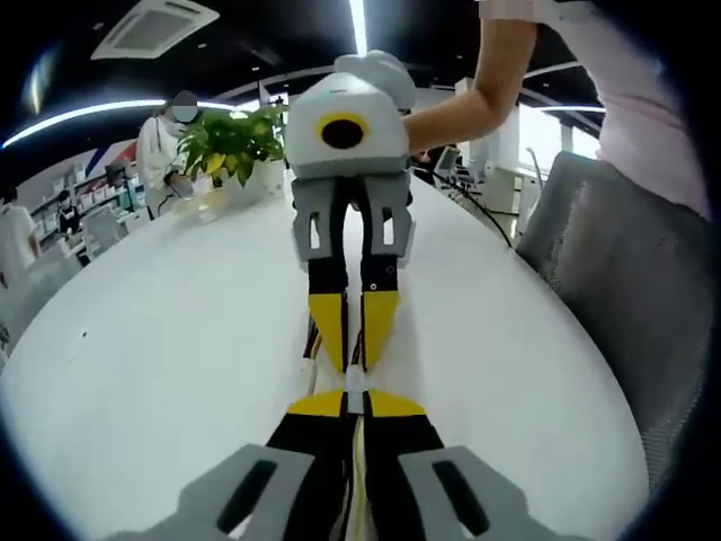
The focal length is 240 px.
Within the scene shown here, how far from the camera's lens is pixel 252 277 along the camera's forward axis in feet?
0.853

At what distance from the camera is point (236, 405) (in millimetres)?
122

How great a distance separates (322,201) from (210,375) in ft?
0.497

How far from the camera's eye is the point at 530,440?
8.6 cm

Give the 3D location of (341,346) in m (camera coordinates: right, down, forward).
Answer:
(-0.010, 0.040, 0.140)

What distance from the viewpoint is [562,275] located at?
21.6 centimetres

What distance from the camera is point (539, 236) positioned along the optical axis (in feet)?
0.853

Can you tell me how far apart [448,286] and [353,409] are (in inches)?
6.21

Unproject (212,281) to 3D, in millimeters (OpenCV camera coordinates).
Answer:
(-184, 1, 258)

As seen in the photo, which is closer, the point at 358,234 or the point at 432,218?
the point at 358,234

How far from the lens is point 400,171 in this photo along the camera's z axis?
154 mm

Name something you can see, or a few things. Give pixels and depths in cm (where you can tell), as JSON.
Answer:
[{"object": "potted plant", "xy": [231, 141], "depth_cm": 47.3}, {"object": "white JST connector", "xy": [355, 383], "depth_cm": 12.8}, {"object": "grey mesh chair", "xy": [614, 271]}]

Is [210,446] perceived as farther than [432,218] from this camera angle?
No

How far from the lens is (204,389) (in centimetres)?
13.0

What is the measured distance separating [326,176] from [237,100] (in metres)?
6.220

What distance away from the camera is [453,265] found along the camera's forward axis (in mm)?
261

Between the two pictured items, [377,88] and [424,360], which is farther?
[424,360]

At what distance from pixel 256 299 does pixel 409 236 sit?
161 millimetres
